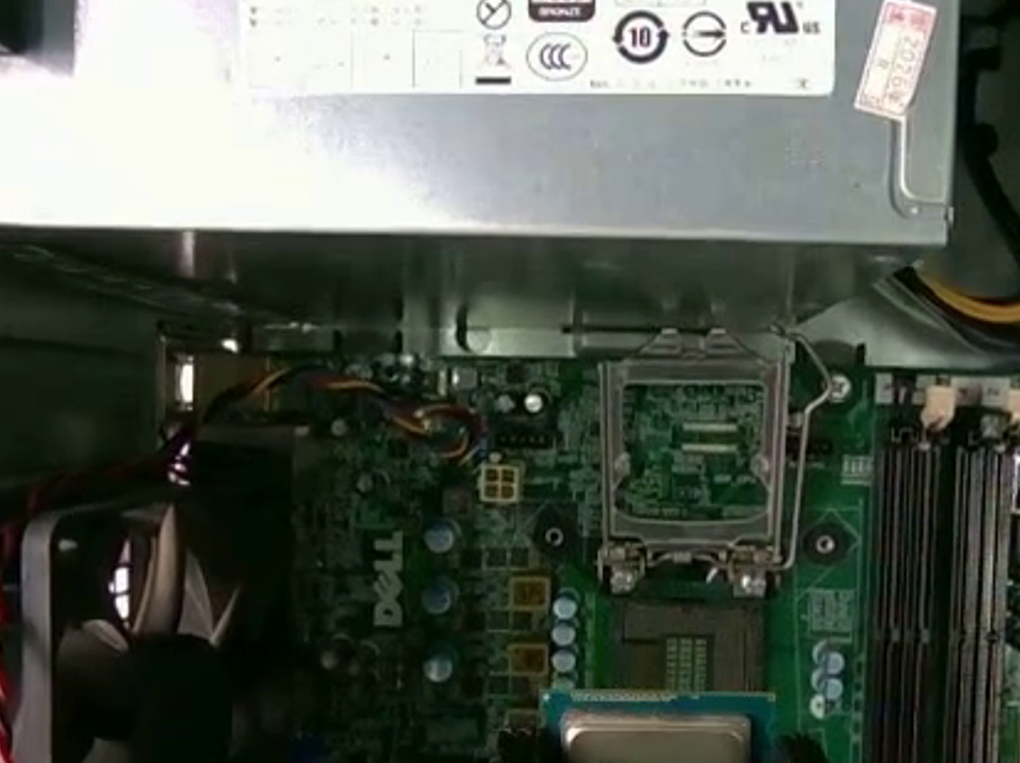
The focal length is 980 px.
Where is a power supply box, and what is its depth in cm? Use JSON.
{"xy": [361, 43], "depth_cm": 12.7}
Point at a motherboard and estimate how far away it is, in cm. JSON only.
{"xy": [707, 549], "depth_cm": 26.8}
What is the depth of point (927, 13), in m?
0.125
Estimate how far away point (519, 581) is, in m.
0.269
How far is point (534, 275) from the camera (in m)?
0.169
